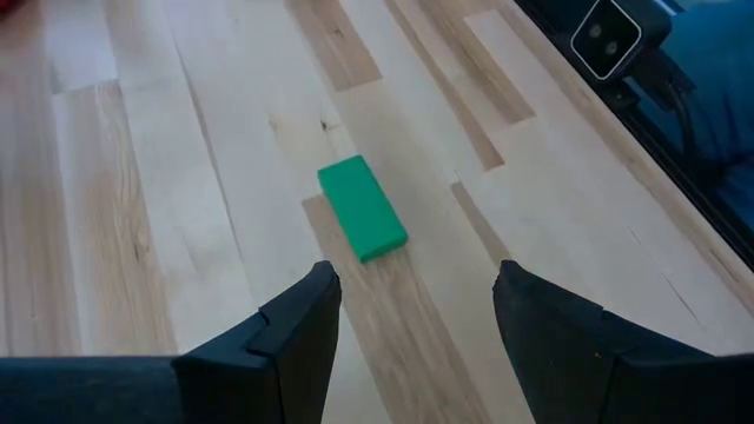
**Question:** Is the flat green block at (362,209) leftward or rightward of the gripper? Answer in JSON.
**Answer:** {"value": "left"}

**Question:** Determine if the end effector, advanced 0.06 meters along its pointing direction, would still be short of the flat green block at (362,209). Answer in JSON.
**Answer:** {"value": true}

